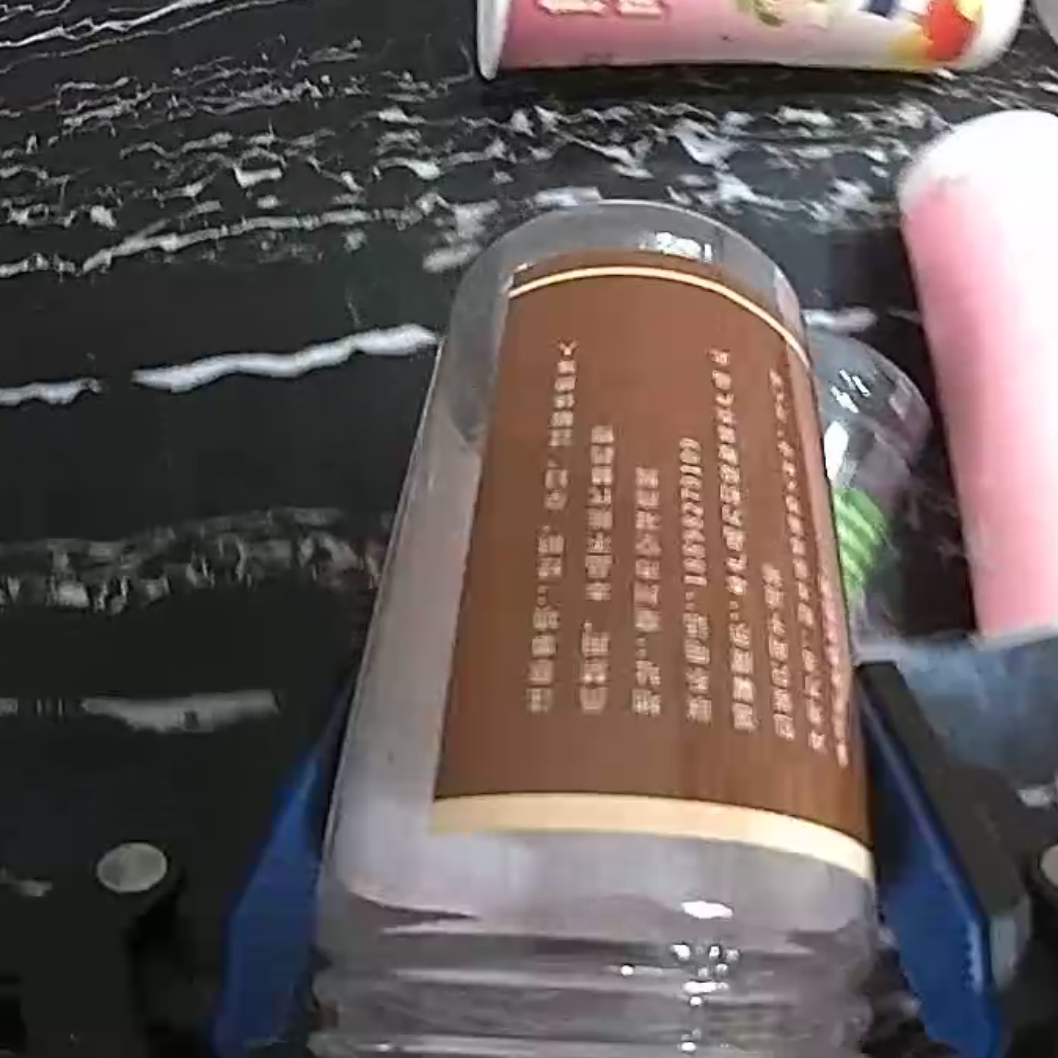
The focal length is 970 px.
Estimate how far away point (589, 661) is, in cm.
8.7
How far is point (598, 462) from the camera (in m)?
0.104
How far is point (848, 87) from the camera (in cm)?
31.1
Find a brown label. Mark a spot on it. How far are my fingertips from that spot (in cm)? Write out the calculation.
Where the fingertips would meet: pixel (605, 666), depth ≈ 13.1 cm
Brown label: pixel (653, 638), depth ≈ 8.9 cm
Ahead = object depth - fingertip depth = 8.9 - 13.1 = -4.2 cm
Right of the fingertips ≈ 0.5 cm
Down from the fingertips ≈ -1.4 cm
Total distance = √(ahead² + right² + down²) = √((-4.2)² + 0.5² + (-1.4)²) = 4.5 cm
